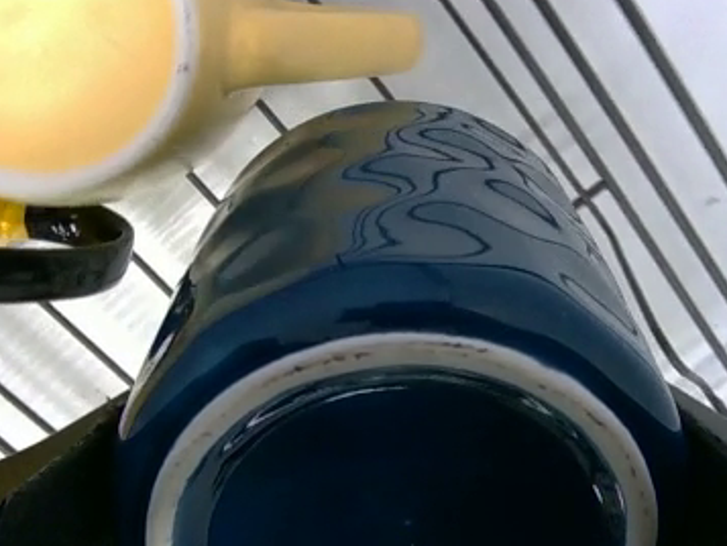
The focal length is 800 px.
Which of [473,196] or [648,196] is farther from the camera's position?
[648,196]

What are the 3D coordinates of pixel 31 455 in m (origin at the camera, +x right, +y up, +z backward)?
(-0.045, -0.025, -0.110)

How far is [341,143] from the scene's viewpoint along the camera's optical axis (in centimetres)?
14.1

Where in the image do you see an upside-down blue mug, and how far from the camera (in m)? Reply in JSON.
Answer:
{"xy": [396, 500], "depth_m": 0.106}

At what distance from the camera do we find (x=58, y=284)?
187 millimetres

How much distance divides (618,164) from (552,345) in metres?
0.195

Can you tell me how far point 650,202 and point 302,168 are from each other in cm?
18.4

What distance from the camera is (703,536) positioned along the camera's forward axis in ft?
0.356

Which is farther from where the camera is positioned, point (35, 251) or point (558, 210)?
point (35, 251)

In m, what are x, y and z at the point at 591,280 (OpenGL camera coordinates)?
(0.033, -0.001, -0.113)

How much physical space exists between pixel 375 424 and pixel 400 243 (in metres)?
0.023

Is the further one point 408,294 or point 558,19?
point 558,19

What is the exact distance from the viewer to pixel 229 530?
10.7 cm

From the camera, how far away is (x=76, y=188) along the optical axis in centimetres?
13.7

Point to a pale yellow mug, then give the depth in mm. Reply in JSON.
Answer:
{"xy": [9, 1], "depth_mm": 127}

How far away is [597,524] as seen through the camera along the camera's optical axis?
0.346 feet

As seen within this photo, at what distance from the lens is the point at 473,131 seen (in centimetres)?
15.4

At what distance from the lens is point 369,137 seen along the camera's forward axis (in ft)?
0.467

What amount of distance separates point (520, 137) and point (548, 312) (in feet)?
0.586
